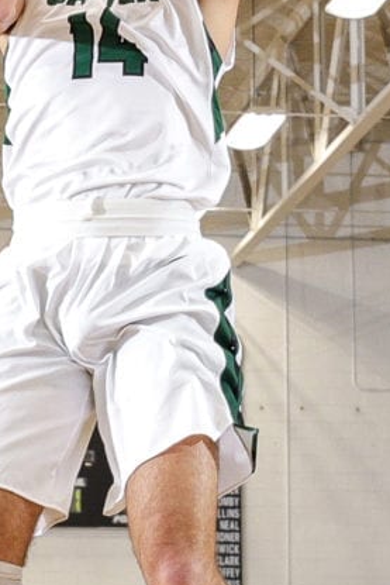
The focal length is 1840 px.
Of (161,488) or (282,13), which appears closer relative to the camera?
(161,488)

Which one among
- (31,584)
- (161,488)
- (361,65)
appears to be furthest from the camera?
(31,584)

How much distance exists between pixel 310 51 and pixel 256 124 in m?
3.78

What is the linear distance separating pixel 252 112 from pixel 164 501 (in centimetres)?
1437

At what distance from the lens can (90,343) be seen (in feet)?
11.6

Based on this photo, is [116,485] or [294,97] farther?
[294,97]

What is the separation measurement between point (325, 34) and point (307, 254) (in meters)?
3.55

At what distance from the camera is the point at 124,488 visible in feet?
11.2

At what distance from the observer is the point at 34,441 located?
3463 mm

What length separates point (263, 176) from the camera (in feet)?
73.3

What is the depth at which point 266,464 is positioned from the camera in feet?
74.4

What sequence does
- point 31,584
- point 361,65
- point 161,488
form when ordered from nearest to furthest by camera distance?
1. point 161,488
2. point 361,65
3. point 31,584

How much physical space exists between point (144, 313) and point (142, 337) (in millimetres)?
58

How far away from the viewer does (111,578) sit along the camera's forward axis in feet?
72.3

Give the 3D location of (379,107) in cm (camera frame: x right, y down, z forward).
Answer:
(175, -175, 1754)

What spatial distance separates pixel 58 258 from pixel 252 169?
19.2m

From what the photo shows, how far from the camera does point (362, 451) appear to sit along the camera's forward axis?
75.1 feet

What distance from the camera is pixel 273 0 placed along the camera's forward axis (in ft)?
66.3

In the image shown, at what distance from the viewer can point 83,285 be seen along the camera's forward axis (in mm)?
3567

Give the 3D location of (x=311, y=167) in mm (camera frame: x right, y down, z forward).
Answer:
(1270, -1363, 20100)

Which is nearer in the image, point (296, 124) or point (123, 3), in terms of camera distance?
point (123, 3)

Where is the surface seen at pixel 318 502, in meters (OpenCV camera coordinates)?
(1.52, 2.57, 22.66)

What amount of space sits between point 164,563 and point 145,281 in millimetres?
592
